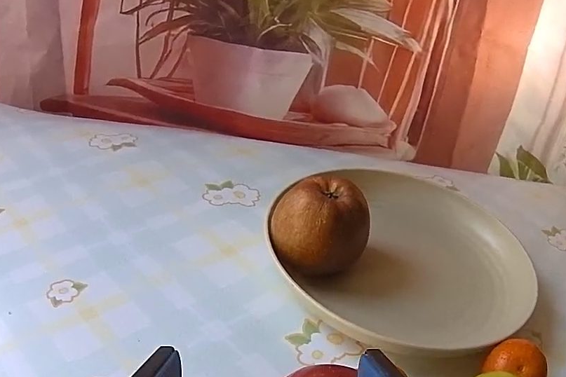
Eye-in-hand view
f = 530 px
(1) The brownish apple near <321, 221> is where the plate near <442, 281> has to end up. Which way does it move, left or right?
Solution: left
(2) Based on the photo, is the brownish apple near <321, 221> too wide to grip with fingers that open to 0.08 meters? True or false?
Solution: false
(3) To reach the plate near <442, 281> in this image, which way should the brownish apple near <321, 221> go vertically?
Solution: down
